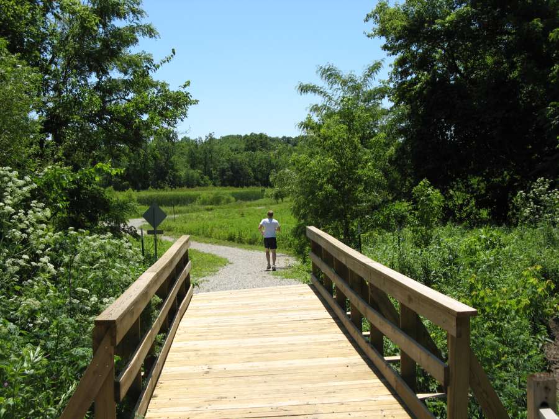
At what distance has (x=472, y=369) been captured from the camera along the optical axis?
297 cm

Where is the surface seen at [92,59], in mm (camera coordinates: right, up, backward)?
(-6299, 5073, -17359)

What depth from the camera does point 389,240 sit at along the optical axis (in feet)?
41.1

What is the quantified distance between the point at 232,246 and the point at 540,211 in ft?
66.0

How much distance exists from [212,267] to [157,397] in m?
15.6

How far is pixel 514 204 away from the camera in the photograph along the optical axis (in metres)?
19.9

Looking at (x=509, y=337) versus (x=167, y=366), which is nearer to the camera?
(x=167, y=366)

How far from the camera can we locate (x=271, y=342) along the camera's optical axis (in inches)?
215

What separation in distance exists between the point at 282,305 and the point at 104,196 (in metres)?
10.5

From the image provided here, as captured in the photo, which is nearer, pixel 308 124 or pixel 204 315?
pixel 204 315

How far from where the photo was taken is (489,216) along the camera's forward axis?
22.1 metres

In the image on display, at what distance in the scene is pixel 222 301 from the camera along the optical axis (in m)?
7.70

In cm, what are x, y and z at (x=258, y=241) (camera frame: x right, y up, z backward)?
(-125, -189, -3012)

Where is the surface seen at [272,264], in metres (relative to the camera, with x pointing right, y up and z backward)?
(-0.22, -1.87, -17.36)

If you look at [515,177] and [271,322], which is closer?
[271,322]

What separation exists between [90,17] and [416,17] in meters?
13.5

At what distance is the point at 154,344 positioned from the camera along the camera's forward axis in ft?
16.5

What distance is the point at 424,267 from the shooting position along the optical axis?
8953mm

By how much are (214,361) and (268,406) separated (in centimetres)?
122

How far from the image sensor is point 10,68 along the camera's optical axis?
32.2 ft

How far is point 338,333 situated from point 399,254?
4.29 metres

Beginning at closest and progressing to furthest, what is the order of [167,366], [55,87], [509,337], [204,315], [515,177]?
[167,366], [509,337], [204,315], [55,87], [515,177]

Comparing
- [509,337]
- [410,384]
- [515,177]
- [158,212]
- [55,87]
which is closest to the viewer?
[410,384]
